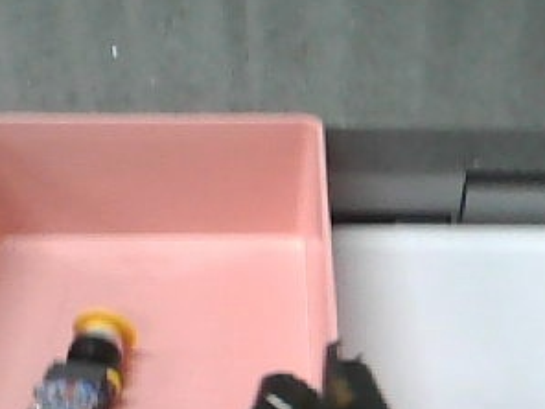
the spot at pixel (124, 321) vs the spot at pixel (358, 266) nearer camera = The spot at pixel (124, 321).
the button located at (85, 384) or the spot at pixel (450, 269) in front = The button located at (85, 384).
the button located at (85, 384) / the spot at pixel (494, 240) distance = 31.2 centimeters.
